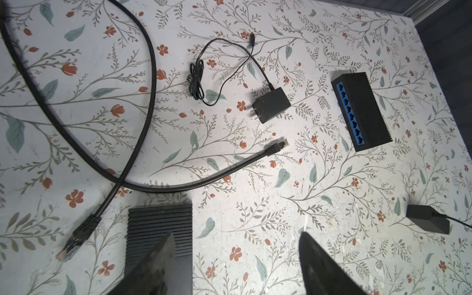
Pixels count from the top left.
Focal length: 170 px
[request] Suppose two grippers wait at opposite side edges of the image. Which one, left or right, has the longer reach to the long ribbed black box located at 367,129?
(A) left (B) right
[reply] (A)
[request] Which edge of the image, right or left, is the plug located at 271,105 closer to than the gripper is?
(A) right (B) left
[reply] (A)
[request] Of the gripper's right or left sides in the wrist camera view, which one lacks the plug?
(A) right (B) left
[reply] (B)
